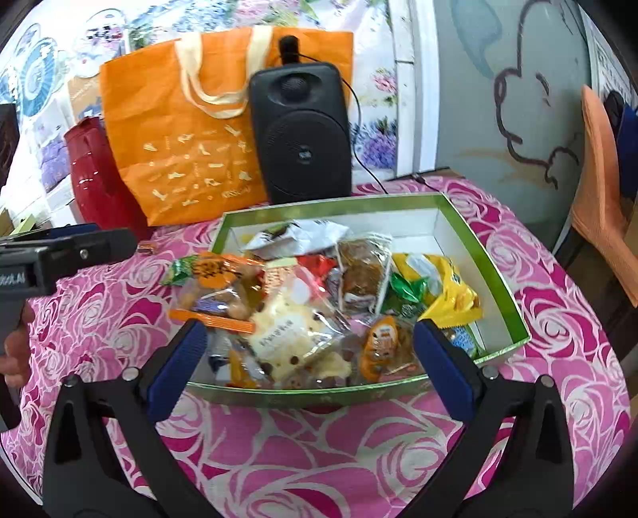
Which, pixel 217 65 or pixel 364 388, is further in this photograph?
pixel 217 65

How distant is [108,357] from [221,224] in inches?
9.34

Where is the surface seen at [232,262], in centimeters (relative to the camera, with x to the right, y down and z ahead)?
(-6.3, 0.9, 19.8)

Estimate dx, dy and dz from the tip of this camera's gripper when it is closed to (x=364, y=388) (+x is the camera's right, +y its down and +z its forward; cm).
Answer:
(3.4, 4.8, 0.2)

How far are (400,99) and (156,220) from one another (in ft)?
1.633

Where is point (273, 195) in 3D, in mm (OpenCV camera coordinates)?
(-48, -78, 332)

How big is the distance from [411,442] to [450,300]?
0.402 ft

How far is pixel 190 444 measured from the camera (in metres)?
0.149

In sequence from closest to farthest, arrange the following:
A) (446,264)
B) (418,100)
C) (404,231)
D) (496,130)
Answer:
(446,264) → (404,231) → (418,100) → (496,130)

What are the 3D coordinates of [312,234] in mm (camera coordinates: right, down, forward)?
(5, -17, 238)

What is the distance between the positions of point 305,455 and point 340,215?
0.257 m

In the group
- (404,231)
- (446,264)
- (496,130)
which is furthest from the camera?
(496,130)

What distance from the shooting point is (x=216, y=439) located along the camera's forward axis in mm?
154

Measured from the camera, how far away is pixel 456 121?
0.395 metres

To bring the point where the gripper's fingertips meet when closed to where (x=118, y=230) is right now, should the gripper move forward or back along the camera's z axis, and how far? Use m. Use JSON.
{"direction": "back", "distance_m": 0.021}

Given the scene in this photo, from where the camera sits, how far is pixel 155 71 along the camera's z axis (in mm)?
239

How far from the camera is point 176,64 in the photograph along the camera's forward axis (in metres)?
0.249

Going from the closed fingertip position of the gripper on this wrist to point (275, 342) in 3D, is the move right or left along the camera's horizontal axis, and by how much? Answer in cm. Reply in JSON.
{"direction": "left", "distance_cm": 2.5}

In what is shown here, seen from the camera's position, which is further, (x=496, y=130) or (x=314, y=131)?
(x=496, y=130)

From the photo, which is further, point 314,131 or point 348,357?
point 314,131

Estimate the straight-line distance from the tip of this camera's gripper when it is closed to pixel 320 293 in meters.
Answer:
0.059

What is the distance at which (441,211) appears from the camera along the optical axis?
279mm

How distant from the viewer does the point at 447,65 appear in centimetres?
31.7

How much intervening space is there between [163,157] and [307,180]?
246mm

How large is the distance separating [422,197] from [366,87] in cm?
24.8

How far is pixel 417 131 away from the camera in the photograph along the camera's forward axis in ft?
1.329

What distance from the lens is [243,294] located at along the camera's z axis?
0.617 ft
